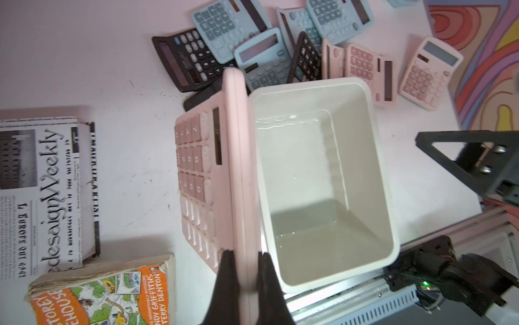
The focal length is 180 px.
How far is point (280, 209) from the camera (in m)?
0.41
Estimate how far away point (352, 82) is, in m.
0.30
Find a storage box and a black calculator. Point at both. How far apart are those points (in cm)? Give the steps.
Storage box: pixel (330, 231), depth ≈ 40.4 cm
Black calculator: pixel (192, 65), depth ≈ 38.5 cm
Offset across the image ≈ 45.2 cm
Depth offset = 40.4 - 38.5 = 1.9 cm
Straight-line distance = sqrt(offset across the image^2 + depth offset^2) = sqrt(45.2^2 + 1.9^2) = 45.2 cm
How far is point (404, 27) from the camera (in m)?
0.50
